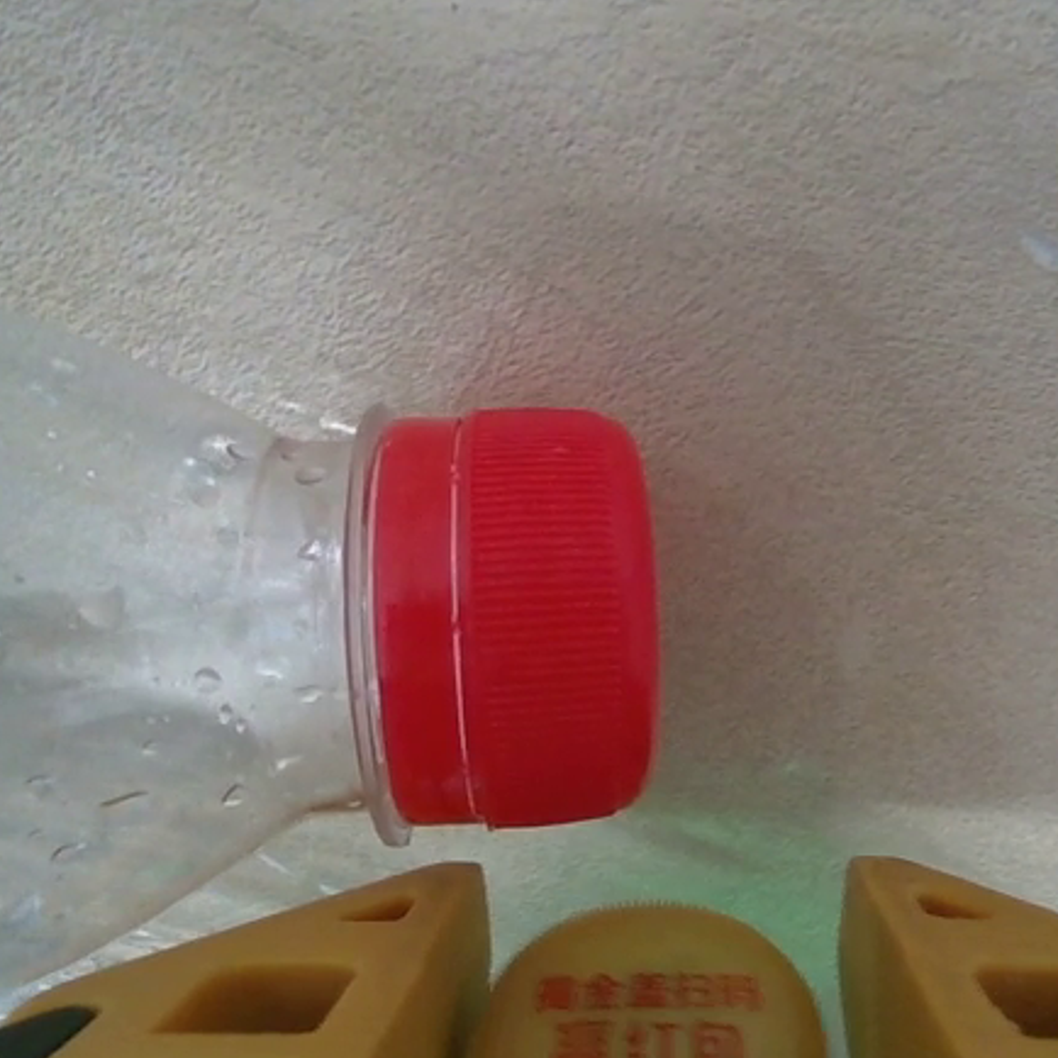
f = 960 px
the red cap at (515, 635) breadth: 0.020 m
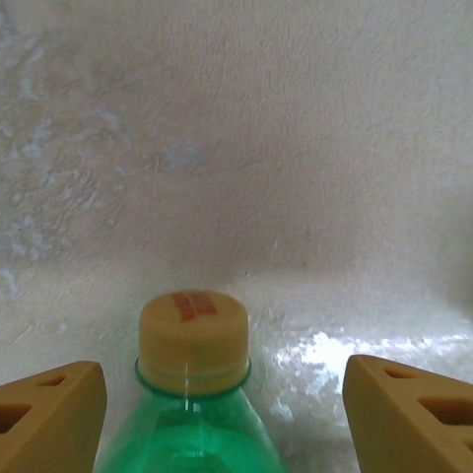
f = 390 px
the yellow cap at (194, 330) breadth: 0.028 m
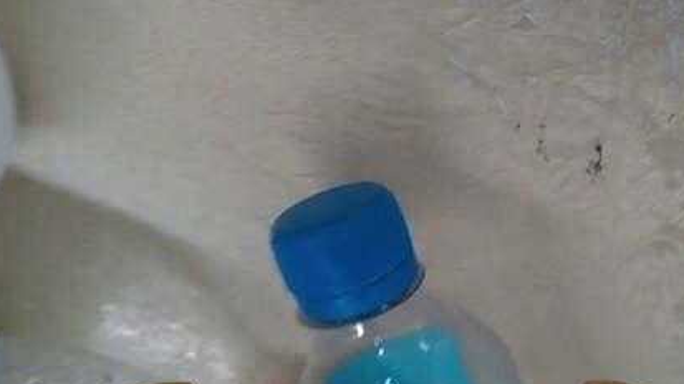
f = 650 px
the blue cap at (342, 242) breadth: 0.029 m
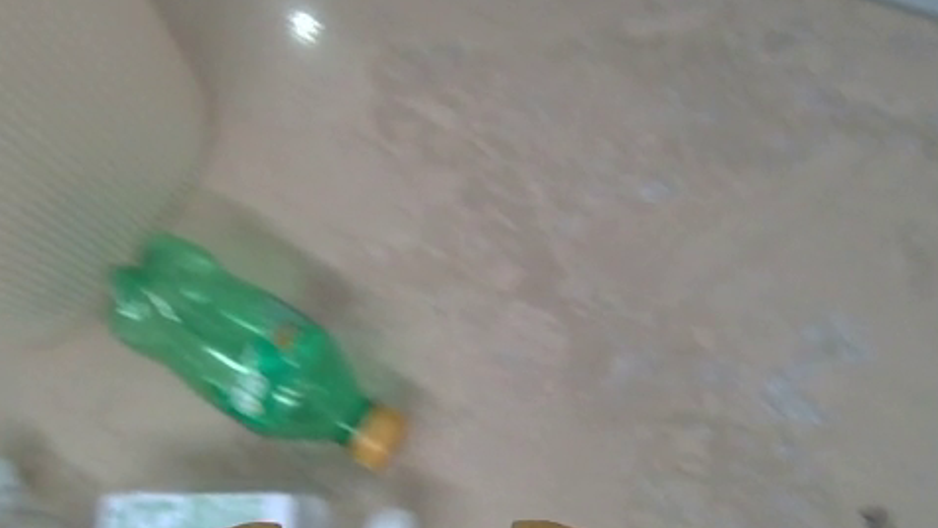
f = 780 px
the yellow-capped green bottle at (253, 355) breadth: 0.058 m
